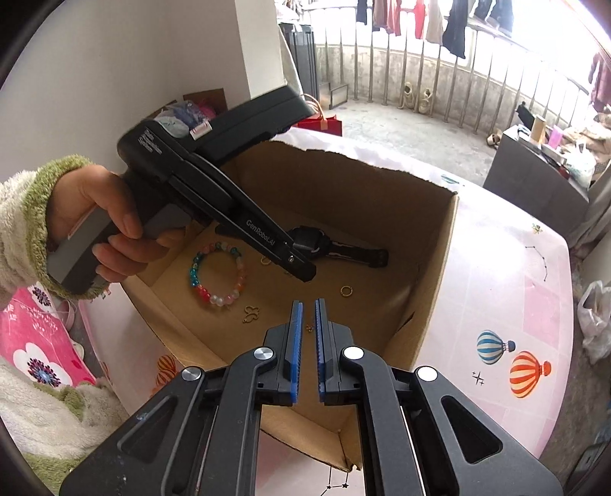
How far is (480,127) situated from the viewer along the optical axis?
1.430 meters

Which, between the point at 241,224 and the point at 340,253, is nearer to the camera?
the point at 241,224

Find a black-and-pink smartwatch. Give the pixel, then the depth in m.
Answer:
(354, 255), 0.278 m

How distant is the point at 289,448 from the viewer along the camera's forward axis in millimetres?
163

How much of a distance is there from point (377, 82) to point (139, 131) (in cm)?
227.2

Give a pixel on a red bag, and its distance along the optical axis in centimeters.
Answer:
(324,122), 103.2 centimeters

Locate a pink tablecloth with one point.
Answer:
[516, 305]

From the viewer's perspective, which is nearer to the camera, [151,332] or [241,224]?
[241,224]

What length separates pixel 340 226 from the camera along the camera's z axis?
0.305 metres

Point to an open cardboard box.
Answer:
(428, 285)

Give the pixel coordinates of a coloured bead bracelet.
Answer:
(219, 301)

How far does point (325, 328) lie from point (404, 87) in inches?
88.88

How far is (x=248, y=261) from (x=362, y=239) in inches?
5.84

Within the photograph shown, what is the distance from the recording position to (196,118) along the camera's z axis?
886 mm

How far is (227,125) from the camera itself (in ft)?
0.411

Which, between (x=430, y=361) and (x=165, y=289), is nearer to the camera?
(x=430, y=361)

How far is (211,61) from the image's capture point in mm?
781

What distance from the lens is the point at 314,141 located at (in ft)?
1.545

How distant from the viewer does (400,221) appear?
246 mm

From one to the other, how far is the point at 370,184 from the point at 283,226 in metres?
0.136

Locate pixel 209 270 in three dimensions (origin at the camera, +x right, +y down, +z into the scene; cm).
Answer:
(-13.0, 2.4, 29.1)

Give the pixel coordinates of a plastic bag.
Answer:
[595,316]

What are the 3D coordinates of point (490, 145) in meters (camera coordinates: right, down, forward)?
(1.503, -0.880, 1.353)
